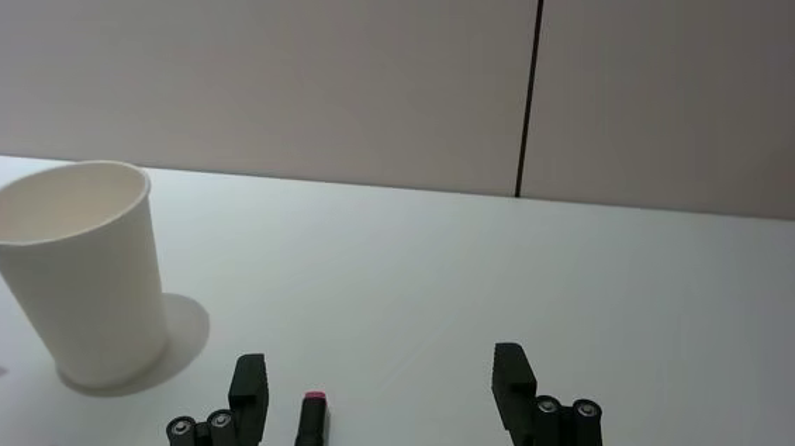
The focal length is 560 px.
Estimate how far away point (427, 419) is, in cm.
30.7
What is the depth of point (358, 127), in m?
0.500
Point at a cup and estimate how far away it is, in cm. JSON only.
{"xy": [49, 217], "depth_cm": 32.5}
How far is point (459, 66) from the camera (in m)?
0.454
